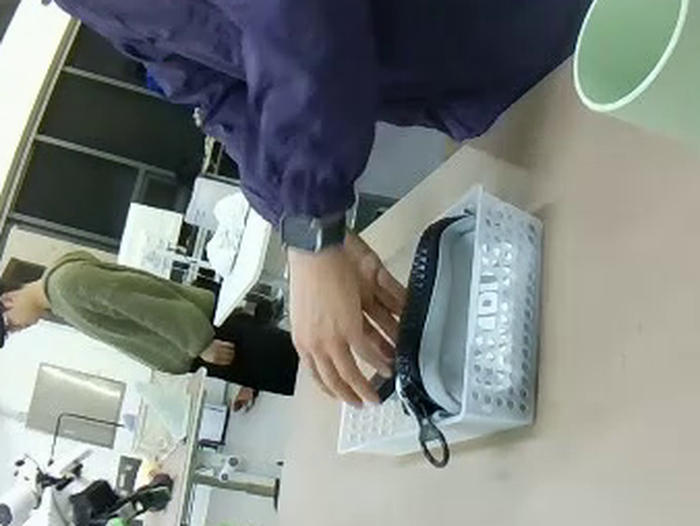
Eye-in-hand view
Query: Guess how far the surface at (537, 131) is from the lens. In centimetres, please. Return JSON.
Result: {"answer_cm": 69.6}
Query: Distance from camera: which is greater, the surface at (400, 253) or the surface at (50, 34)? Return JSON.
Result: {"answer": "surface at (50, 34)"}
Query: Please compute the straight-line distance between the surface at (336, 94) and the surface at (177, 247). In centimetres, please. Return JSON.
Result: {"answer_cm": 427.6}
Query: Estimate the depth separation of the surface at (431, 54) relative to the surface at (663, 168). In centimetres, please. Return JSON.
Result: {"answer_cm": 20.6}
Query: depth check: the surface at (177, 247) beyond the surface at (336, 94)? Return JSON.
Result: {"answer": true}
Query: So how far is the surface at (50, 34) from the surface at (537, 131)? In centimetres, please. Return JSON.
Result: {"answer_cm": 514.4}
